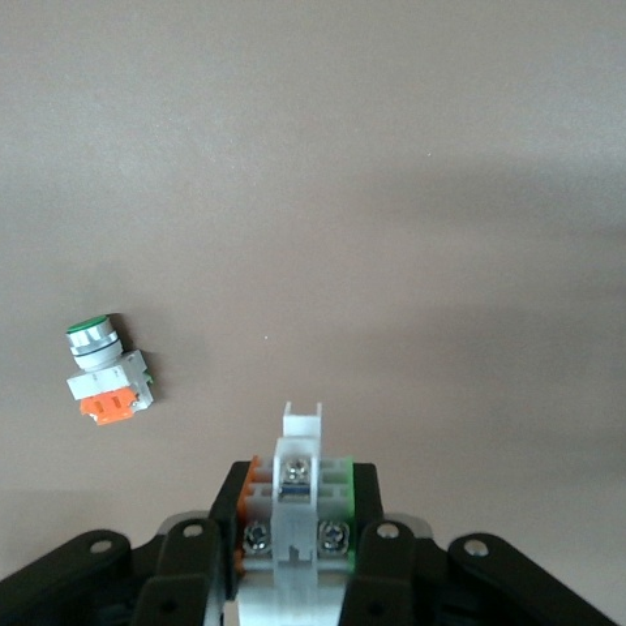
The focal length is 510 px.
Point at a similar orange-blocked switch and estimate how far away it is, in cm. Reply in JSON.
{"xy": [111, 407], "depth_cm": 30.8}
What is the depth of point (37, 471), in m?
0.356
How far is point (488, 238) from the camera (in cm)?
30.2
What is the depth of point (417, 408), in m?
0.336
